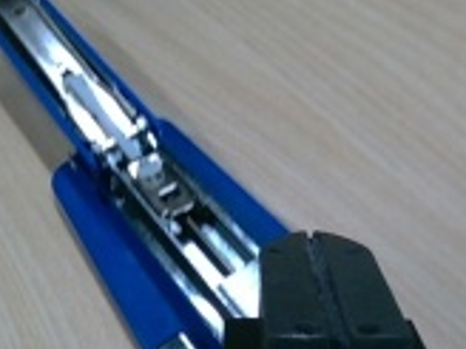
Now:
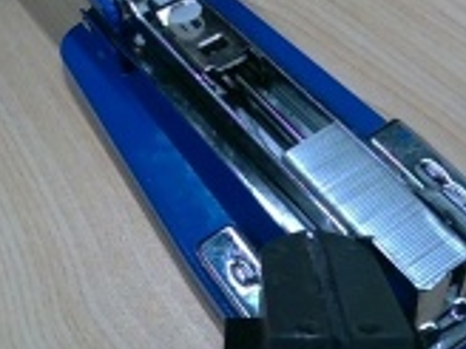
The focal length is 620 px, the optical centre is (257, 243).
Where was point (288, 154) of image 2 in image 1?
[223, 283]
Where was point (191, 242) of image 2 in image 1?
[152, 345]
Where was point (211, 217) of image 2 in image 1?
[169, 325]
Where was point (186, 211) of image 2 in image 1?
[149, 319]
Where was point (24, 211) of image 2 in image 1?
[19, 318]
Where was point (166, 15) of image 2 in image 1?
[135, 168]
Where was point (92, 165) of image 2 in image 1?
[75, 279]
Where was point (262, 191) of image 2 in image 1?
[205, 310]
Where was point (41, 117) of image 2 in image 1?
[33, 238]
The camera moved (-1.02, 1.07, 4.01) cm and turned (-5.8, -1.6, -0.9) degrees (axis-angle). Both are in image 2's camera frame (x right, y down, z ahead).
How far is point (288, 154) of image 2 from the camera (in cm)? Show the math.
Same point in image 1: (223, 283)
Lens distortion: small
Without the rotation = (223, 283) rotated by (5.8, 1.6, 0.9) degrees = (240, 220)
Shift in y = 220 - 154 = 66 px
Pixels from centre = 220 - 243 = -23 px
Depth = (focal length * move down - pixels from centre * move ahead) / shift = (620 * 1.07 - (-23) * 4.01) / 66 = (663.4 - (-92.23)) / 66 = 755.63 / 66 = 11.4 cm
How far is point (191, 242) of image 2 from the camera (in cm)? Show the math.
Same point in image 1: (152, 345)
Lens distortion: small
Without the rotation = (152, 345) rotated by (5.8, 1.6, 0.9) degrees = (170, 280)
Shift in y = 280 - 242 = 38 px
Pixels from centre = 280 - 243 = 37 px
Depth = (focal length * move down - pixels from centre * move ahead) / shift = (620 * 1.07 - 37 * 4.01) / 38 = (663.4 - 148.37) / 38 = 515.03 / 38 = 13.6 cm
